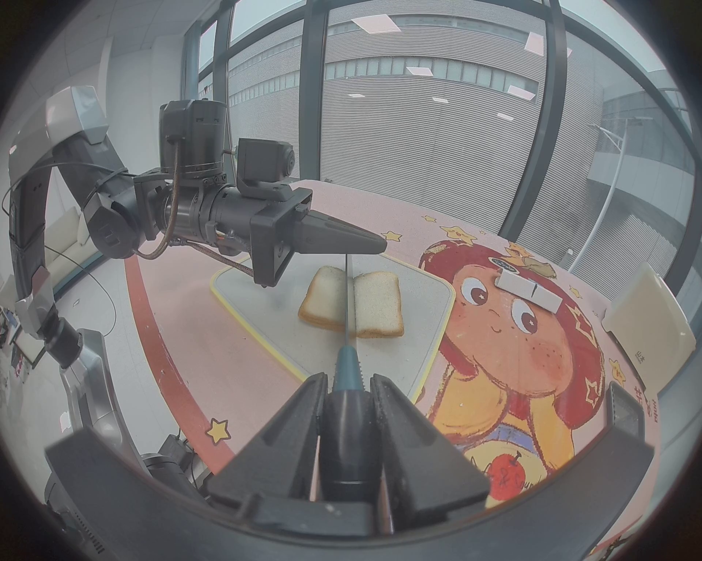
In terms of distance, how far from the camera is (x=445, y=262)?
0.912ft

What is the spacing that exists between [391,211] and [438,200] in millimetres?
883

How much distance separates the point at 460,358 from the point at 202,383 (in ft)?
0.744

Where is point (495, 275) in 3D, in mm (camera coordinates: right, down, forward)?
(237, -9, 264)

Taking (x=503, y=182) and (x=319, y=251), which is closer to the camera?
(x=319, y=251)

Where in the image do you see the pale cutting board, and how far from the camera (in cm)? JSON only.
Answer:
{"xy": [263, 307], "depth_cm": 18.3}

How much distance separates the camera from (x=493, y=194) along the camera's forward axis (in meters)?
0.874

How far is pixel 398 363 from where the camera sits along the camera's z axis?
0.149 meters

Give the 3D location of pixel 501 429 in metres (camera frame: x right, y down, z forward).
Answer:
(0.124, 0.122, 0.104)

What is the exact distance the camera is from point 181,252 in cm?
24.9

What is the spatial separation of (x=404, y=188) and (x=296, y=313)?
1.247 m

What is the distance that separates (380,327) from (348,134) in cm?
144.7

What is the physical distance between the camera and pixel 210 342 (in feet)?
0.484

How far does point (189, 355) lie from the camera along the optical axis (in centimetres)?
13.3

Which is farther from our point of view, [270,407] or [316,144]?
[316,144]

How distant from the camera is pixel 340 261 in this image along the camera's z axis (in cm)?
25.2

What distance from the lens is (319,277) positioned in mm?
204

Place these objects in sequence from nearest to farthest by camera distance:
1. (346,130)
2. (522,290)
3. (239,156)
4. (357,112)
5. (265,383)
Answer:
(239,156)
(265,383)
(522,290)
(357,112)
(346,130)
